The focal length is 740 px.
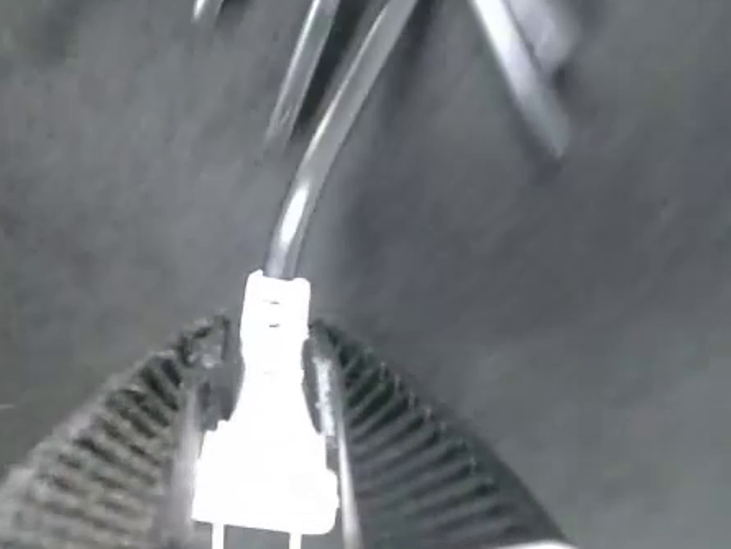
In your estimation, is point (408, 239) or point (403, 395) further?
point (408, 239)

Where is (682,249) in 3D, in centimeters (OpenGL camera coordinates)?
(6.1, 0.5, -14.9)

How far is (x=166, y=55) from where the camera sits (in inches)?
5.12

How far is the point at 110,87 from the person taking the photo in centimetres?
13.3

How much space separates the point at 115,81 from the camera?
132 mm

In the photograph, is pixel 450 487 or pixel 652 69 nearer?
pixel 450 487

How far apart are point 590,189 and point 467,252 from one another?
0.084 feet

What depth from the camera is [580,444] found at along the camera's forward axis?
0.563 feet

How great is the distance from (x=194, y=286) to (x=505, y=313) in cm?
6.4

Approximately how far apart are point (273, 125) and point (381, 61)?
2.5cm

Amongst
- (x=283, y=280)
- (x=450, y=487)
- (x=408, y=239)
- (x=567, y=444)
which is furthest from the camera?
(x=567, y=444)

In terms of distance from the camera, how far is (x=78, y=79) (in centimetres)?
13.2

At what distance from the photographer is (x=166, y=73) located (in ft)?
0.432

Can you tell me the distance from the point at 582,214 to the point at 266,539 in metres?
0.109

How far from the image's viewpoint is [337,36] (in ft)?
0.423

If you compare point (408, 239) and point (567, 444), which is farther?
point (567, 444)

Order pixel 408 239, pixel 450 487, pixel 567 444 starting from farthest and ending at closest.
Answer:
pixel 567 444 > pixel 408 239 > pixel 450 487

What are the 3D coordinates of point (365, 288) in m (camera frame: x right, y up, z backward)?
(0.000, -0.003, -0.153)

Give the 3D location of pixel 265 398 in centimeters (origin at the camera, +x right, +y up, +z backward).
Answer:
(-1.6, -2.0, -12.0)

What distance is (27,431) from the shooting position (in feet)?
0.562

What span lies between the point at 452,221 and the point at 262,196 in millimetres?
37

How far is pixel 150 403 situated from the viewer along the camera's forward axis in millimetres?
102
